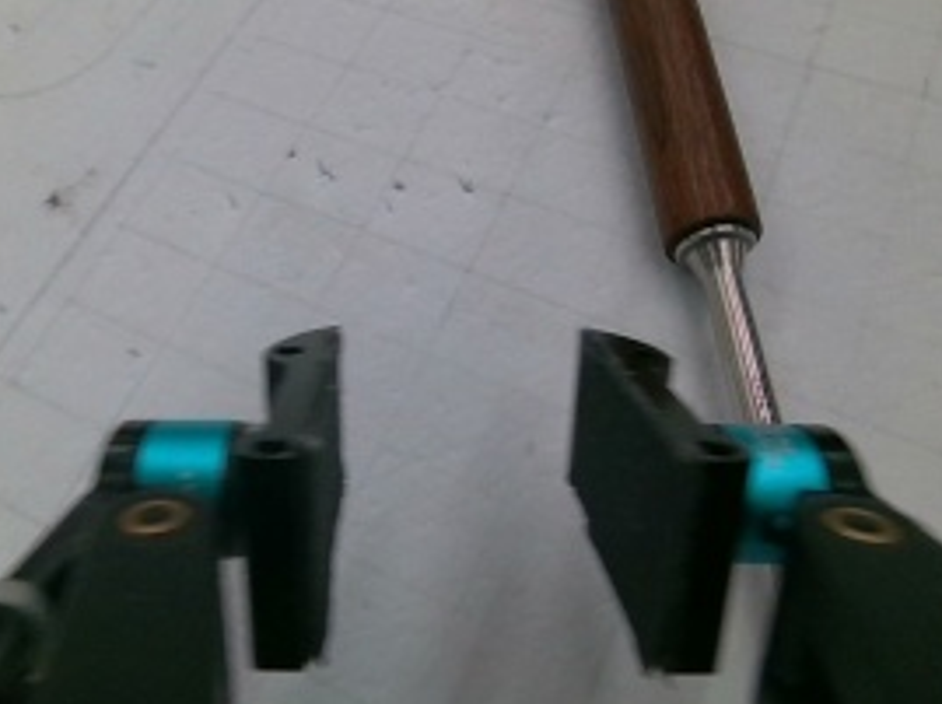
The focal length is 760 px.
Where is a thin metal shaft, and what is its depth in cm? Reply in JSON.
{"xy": [712, 253], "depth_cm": 13.6}
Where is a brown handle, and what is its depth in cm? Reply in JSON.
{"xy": [691, 148], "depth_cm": 14.0}
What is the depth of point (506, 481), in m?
0.133
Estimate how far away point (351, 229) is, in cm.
15.7
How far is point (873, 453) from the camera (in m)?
0.130
